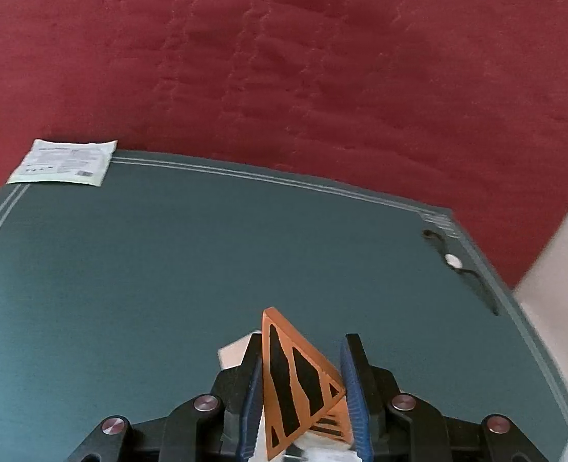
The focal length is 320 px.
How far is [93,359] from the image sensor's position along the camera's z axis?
191mm

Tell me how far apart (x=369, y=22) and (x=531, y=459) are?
484 millimetres

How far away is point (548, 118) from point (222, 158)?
26.53 inches

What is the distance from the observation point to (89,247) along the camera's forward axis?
10.69 inches

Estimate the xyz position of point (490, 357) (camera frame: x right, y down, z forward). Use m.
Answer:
(0.251, 0.149, 0.305)

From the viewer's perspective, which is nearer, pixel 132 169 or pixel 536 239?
pixel 132 169

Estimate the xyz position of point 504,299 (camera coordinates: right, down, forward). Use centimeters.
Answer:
(35.3, 10.3, 41.3)

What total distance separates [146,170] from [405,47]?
1.342 ft

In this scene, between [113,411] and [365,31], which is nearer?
[113,411]

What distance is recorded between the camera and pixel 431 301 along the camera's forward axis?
355 millimetres

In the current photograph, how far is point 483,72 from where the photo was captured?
1.377 feet

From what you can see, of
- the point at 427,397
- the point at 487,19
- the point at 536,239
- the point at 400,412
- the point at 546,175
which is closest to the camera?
the point at 400,412

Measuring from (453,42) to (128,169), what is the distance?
52.0 centimetres

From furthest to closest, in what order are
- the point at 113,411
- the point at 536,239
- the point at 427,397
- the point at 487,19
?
the point at 536,239 → the point at 487,19 → the point at 427,397 → the point at 113,411

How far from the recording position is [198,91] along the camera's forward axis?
402 mm

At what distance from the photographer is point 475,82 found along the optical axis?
0.432 metres

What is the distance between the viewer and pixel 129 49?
0.344m

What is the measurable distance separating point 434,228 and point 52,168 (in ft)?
1.967

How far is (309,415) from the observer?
3.59 inches

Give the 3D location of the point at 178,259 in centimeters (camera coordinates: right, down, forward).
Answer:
(-10.2, 2.6, 29.6)

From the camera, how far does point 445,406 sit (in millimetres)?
237

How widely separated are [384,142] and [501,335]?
35.0 centimetres

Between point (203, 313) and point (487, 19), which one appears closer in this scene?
point (203, 313)
